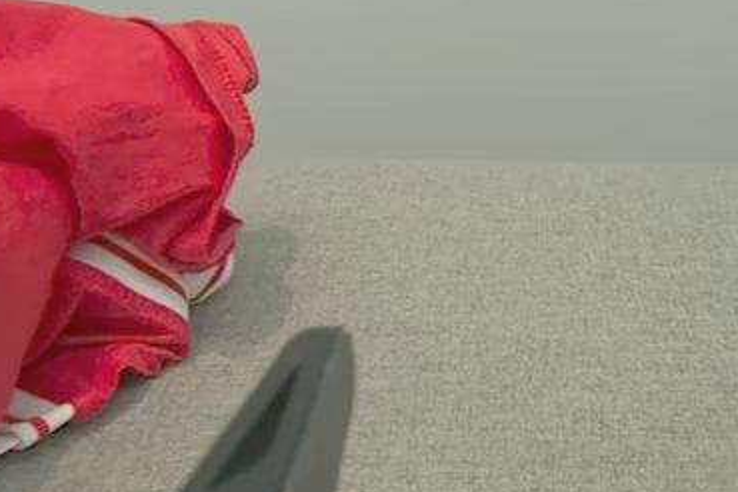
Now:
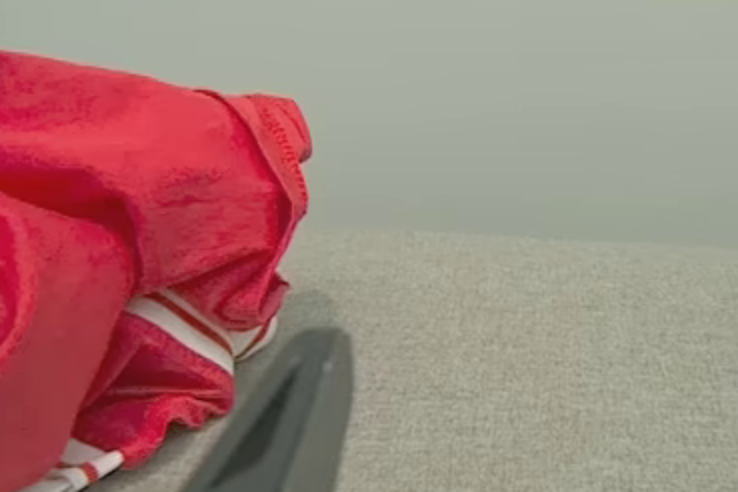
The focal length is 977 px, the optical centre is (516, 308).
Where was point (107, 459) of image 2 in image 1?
[57, 412]
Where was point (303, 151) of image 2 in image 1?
[246, 80]
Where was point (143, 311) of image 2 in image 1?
[85, 256]
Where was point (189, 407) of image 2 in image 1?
[141, 354]
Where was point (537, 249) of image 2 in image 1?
[506, 173]
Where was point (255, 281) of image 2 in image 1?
[202, 219]
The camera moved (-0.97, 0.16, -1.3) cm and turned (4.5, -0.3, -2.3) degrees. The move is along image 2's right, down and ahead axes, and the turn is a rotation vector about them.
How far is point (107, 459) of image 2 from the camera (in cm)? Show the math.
In image 1: (57, 412)
Lens distortion: small
Corrected for the turn = (57, 412) rotated by (-4.5, 0.3, 2.3) degrees = (53, 471)
Parallax in x = 53 - 107 = -54 px
Pixels from centre = 53 - 516 = -463 px
Depth = (focal length × move right - pixels from centre × move ahead) / parallax = (977 × (-0.97) - (-463) × (-1.3)) / (-54) = (-947.69 - 601.9) / (-54) = -1549.59 / (-54) = 28.7 cm
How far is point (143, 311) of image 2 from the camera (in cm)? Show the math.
In image 1: (85, 256)
Lens distortion: small
Corrected for the turn = (85, 256) rotated by (-4.5, 0.3, 2.3) degrees = (93, 316)
Parallax in x = 93 - 143 = -50 px
Pixels from centre = 93 - 516 = -423 px
Depth = (focal length × move right - pixels from centre × move ahead) / parallax = (977 × (-0.97) - (-423) × (-1.3)) / (-50) = (-947.69 - 549.9) / (-50) = -1497.59 / (-50) = 30.0 cm
